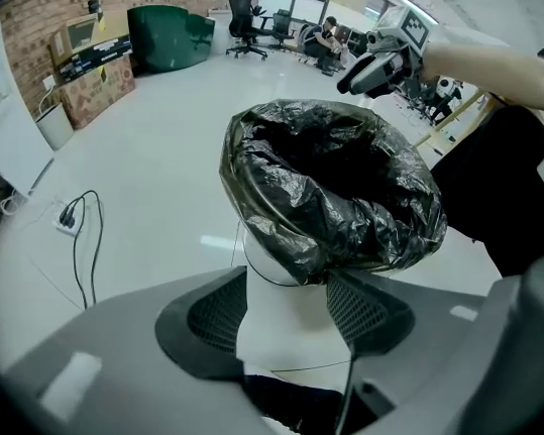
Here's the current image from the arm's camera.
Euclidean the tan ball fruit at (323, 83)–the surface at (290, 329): Tan ball fruit not found
